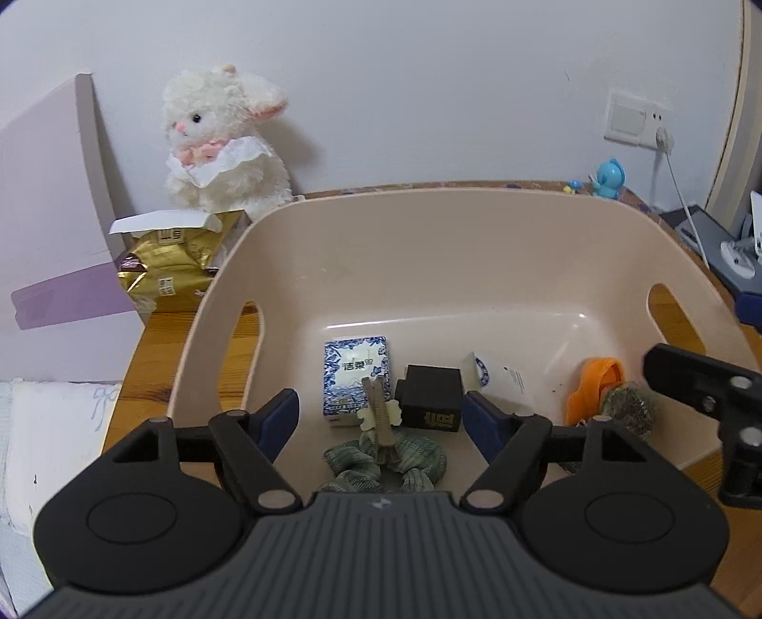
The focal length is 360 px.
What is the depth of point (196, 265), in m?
0.314
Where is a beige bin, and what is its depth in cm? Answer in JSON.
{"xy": [541, 280], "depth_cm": 28.4}
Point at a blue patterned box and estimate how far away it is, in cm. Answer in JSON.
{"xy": [353, 360], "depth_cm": 25.5}
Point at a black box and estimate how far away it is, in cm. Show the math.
Position in the image: (429, 394)
Endpoints: (425, 428), (432, 366)
Size in pixels = √((432 - 425)² + (428 - 366)²) = 62 px
Physical size ≈ 4.2 cm
Distance from the camera = focal length · physical size / size in pixels = 360 · 4.2 / 62 = 24.4 cm
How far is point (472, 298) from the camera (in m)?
0.298
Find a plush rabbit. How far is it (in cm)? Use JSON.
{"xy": [223, 166], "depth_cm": 32.6}
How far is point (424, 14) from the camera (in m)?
0.336
